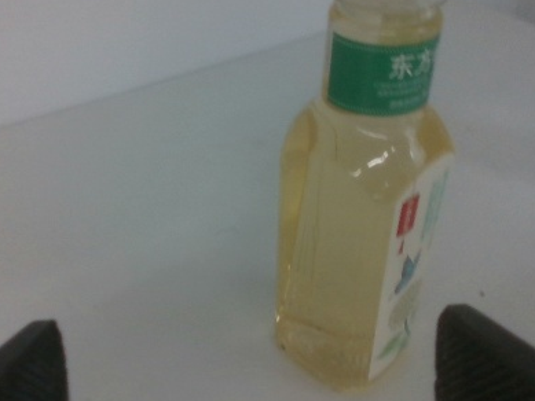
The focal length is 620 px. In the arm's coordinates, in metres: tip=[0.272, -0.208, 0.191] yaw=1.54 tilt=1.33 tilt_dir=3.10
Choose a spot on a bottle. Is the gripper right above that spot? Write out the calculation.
Bottle: at (367, 144)
Where the gripper would land: below the picture
Gap right in the picture ≈ 0.046 m
Gap up in the picture ≈ 0.119 m
Picture right, in the arm's axes = (cos(yaw), sin(yaw)) = (cos(1.54), sin(1.54)) = (0.031, 1.000)
Picture up, in the arm's axes = (-sin(yaw), cos(yaw)) = (-1.000, 0.031)
Move = gap right · picture right + gap up · picture up = 0.046 · (0.031, 1.000) + 0.119 · (-1.000, 0.031) = (-0.118, 0.050) m
New position = tip + move = (0.272, -0.208) + (-0.118, 0.050) = (0.154, -0.158) m
Length of the move = √((-0.118)² + 0.050²) = 0.128 m
Lined up (within 0.02 m)? 0.128 ≥ 0.02, so no
